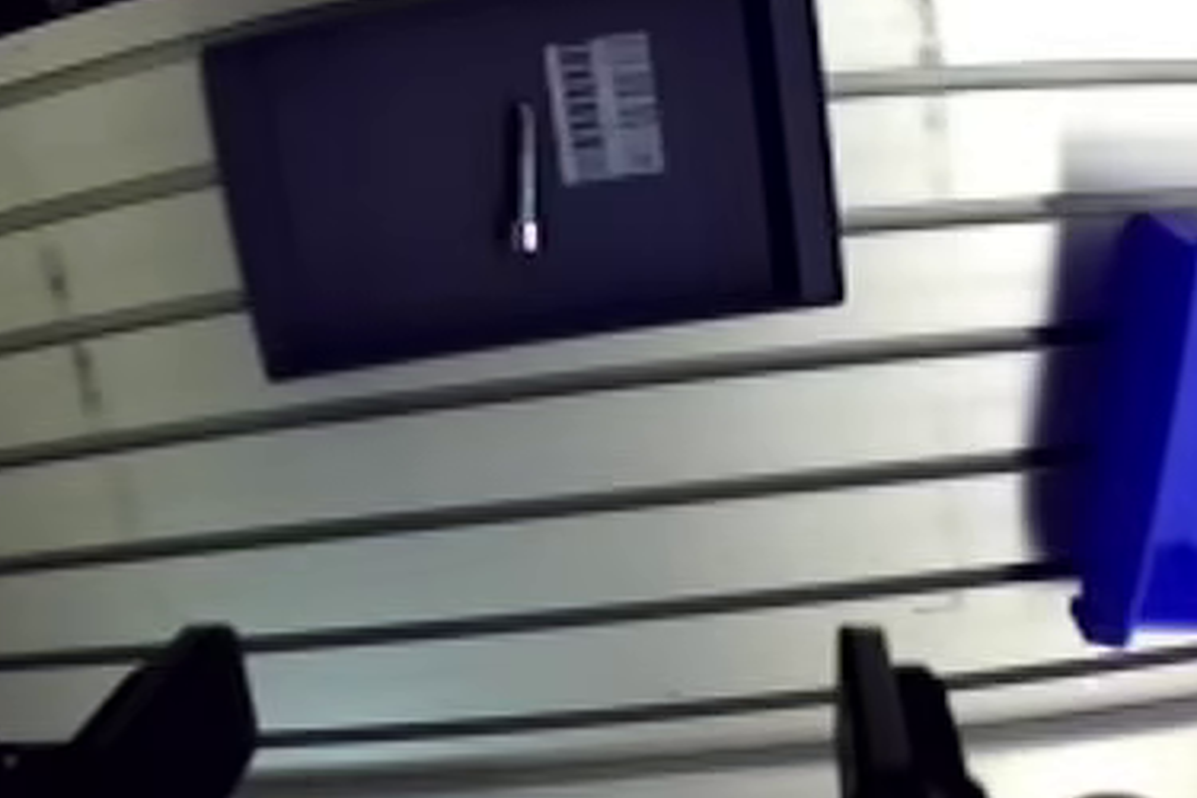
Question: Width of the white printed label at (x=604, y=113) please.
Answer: approx. 3.5 cm

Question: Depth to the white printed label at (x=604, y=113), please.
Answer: approx. 40.5 cm

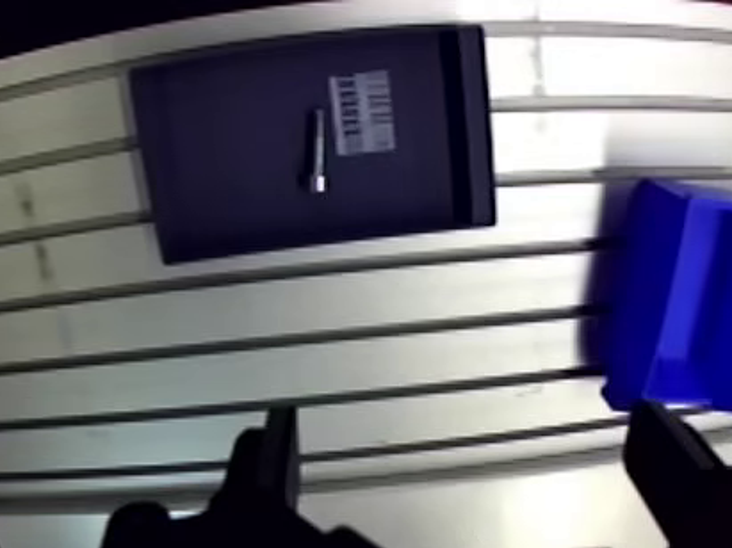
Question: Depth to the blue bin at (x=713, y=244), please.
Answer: approx. 45.1 cm

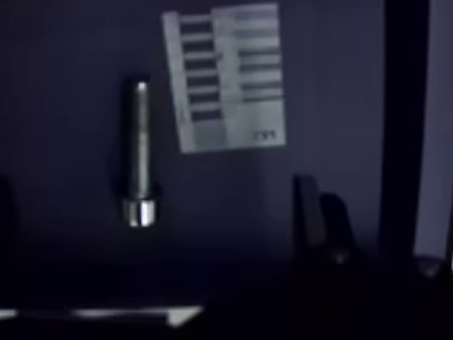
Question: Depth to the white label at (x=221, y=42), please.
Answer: approx. 18.5 cm

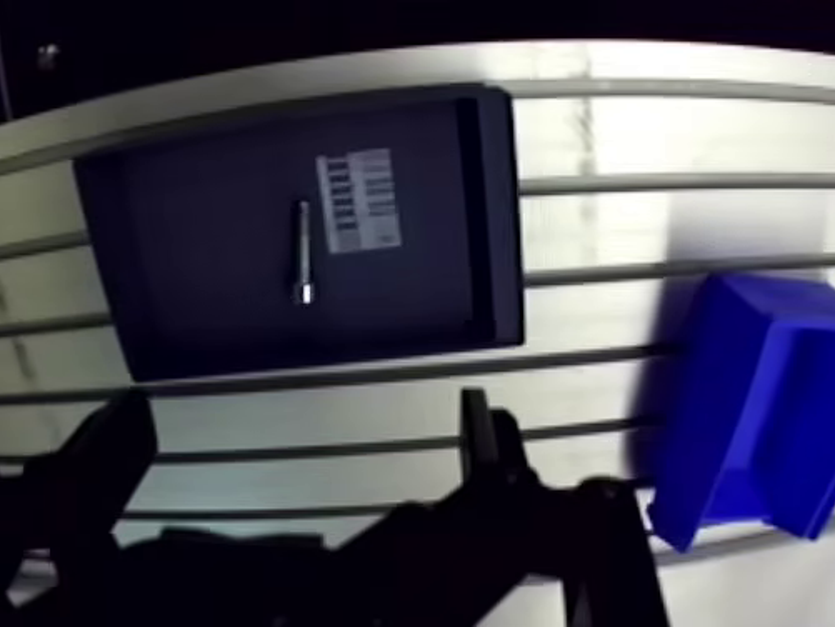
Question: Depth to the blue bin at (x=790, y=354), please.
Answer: approx. 35.5 cm

